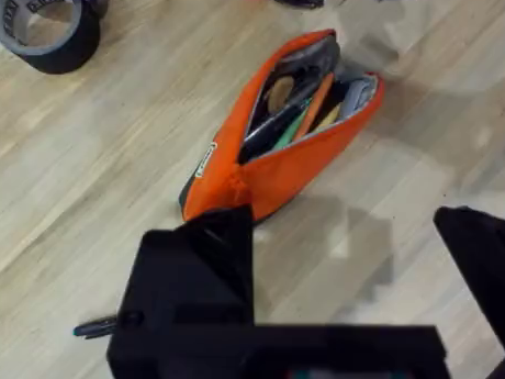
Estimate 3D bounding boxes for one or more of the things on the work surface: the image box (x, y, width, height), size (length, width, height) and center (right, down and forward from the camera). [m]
- orange pencil case: [179, 30, 204, 191]; [0.218, 0.101, 0.097]; [0.029, -0.046, 0.380] m

